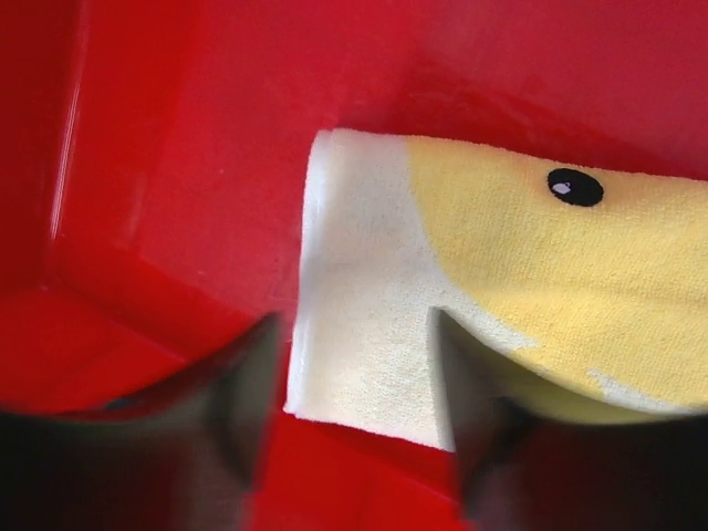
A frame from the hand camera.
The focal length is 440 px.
The picture puts pixel (x=259, y=141) at a depth of 182 mm.
Of pixel (x=387, y=335) and pixel (x=290, y=333), the shallower in depth is pixel (x=387, y=335).
Of pixel (x=79, y=181) and pixel (x=456, y=193), the shallower in depth is pixel (x=456, y=193).
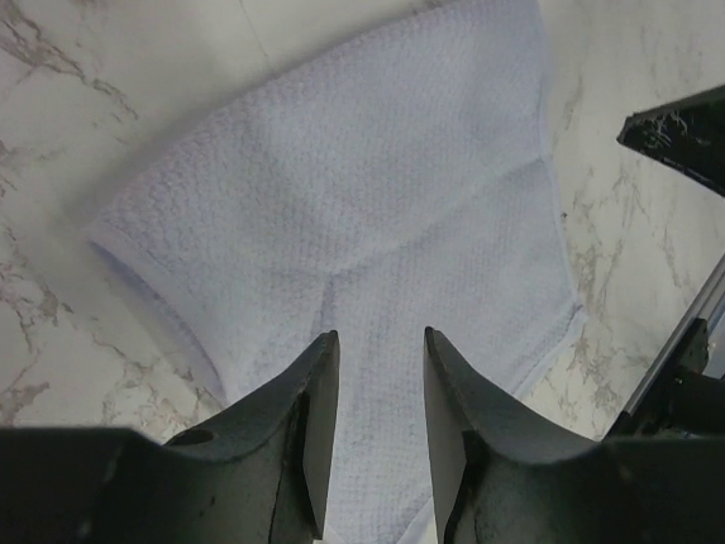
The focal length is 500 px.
The picture puts pixel (x=585, y=8) at a depth of 321 mm.
Of pixel (x=525, y=304) and pixel (x=281, y=197), the shallower in depth is pixel (x=281, y=197).
Of pixel (x=521, y=53) and pixel (x=508, y=327), the shallower in depth is pixel (x=521, y=53).
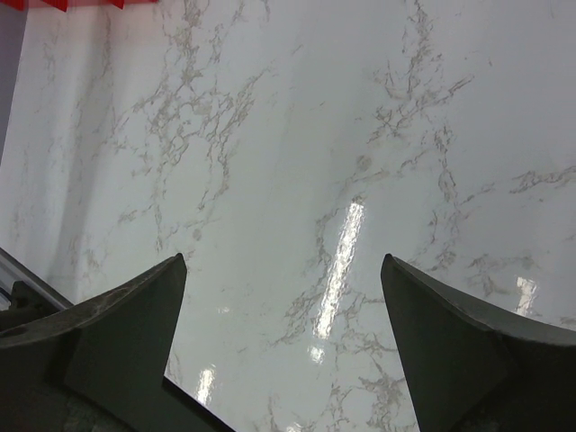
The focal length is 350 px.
The picture puts pixel (x=240, y=126) at a depth of 355 mm.
Of pixel (x=125, y=69) and pixel (x=472, y=327), the shallower in depth is pixel (x=472, y=327).
Of pixel (x=366, y=130) and pixel (x=226, y=203), the shallower in depth is pixel (x=366, y=130).
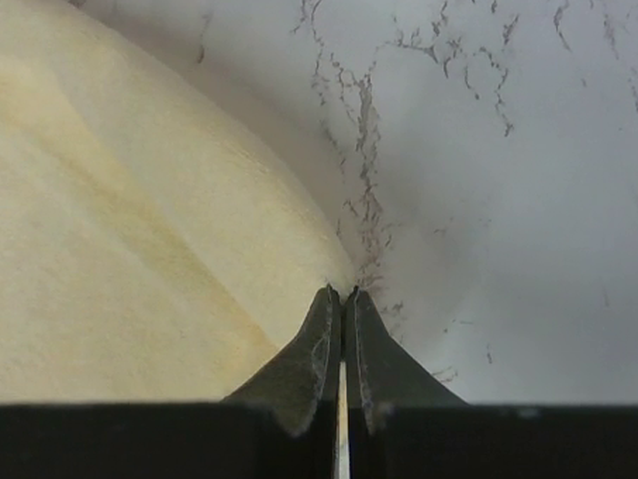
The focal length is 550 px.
The picture puts pixel (x=335, y=121) at a depth of 206 mm.
Of pixel (x=483, y=193) and pixel (x=257, y=124), the shallower in depth is pixel (x=483, y=193).
